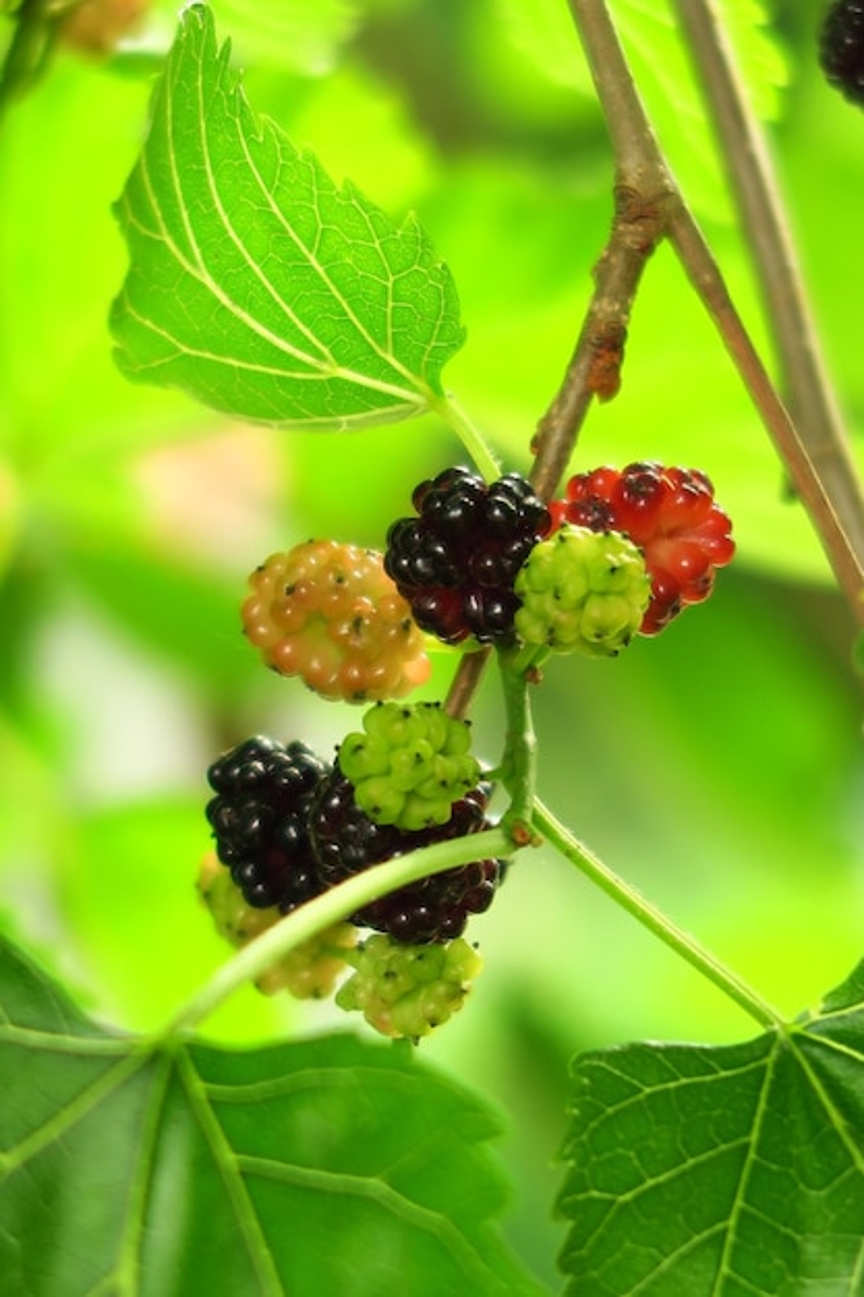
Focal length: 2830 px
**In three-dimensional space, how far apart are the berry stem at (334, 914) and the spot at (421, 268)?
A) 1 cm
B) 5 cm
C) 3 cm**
B

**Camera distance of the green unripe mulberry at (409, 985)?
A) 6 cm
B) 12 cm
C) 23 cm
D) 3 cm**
C

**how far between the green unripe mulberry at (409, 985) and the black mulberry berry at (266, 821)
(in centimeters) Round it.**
2 cm

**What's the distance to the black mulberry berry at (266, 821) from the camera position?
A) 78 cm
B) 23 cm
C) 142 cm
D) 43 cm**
B

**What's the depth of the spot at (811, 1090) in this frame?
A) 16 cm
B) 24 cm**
B

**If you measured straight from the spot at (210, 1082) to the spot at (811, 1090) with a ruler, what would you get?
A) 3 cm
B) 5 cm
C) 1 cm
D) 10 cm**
B

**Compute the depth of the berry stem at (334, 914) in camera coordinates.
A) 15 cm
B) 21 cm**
B

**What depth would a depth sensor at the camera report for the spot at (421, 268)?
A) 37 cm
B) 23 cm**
B

